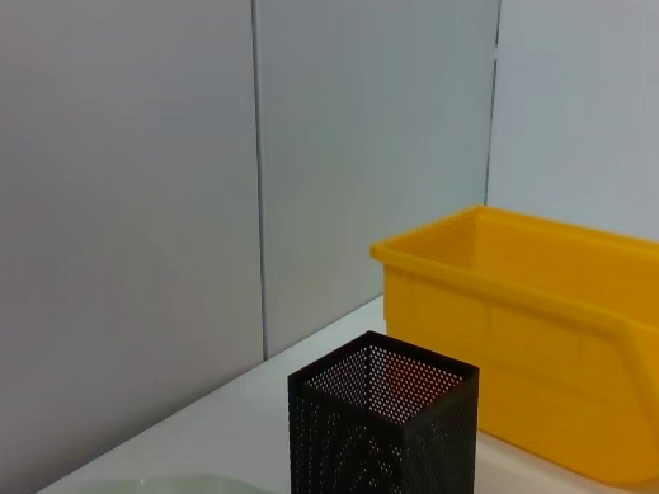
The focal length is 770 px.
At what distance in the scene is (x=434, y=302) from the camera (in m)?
0.530

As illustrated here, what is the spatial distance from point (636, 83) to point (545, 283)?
329 mm

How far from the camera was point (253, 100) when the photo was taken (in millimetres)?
581

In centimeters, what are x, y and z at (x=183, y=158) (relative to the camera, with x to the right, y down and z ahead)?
(-10.2, -6.2, 53.7)

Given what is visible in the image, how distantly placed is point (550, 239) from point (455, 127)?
0.911 feet

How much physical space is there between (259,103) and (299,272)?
15.6 cm

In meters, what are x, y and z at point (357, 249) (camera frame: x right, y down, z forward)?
(0.026, 0.002, 0.733)

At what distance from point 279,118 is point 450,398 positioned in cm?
30.4

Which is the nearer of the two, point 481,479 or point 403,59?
point 481,479

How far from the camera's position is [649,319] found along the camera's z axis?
0.562 m

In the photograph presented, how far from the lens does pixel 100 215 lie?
1.616ft

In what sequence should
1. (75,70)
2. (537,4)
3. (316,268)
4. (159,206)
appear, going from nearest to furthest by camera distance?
(75,70) < (159,206) < (316,268) < (537,4)

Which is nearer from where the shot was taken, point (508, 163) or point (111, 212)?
point (111, 212)

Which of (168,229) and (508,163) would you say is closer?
(168,229)

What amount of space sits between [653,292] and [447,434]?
24.8 centimetres

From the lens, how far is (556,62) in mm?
857

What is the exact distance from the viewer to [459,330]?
523 millimetres

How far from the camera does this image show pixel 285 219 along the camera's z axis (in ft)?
2.093

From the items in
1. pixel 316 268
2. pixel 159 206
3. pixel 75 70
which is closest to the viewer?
pixel 75 70

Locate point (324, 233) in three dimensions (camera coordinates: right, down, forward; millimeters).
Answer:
(-5, -12, 686)

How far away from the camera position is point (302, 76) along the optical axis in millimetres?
621

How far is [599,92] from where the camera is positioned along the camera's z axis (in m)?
0.842

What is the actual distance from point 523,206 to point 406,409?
547 millimetres
